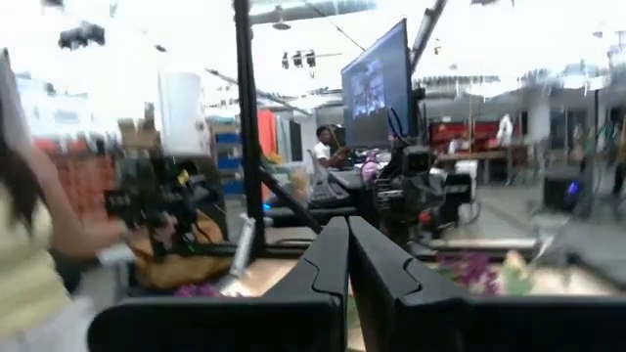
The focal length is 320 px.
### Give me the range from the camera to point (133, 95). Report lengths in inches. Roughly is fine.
146 in

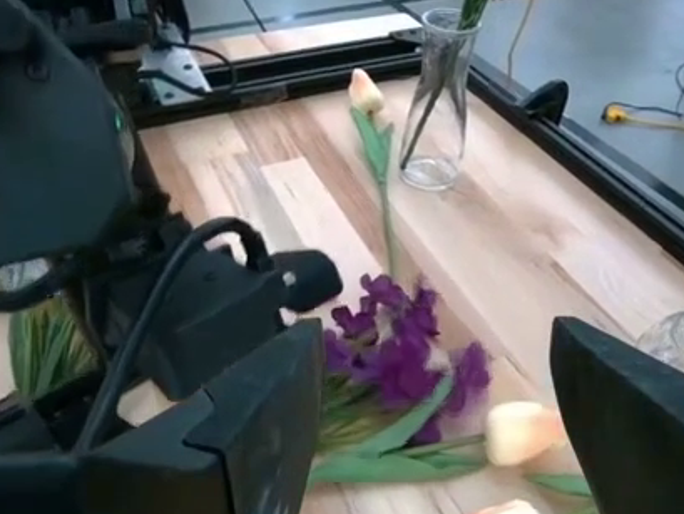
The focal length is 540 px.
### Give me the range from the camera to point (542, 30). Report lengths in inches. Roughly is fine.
119 in

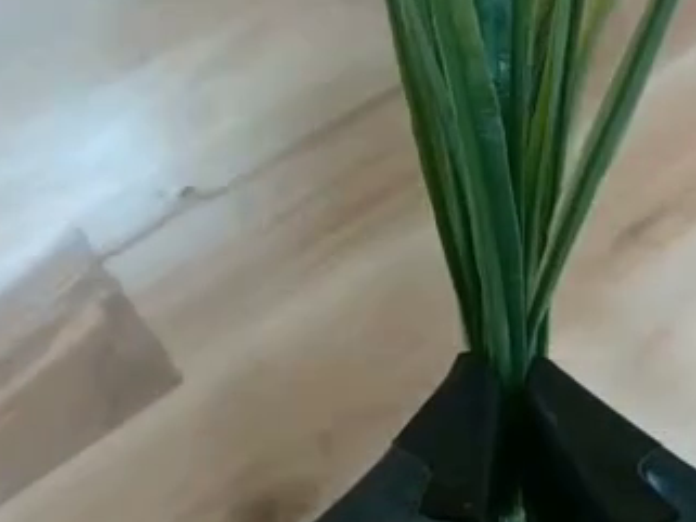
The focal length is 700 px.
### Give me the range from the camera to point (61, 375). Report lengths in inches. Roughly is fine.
6 in

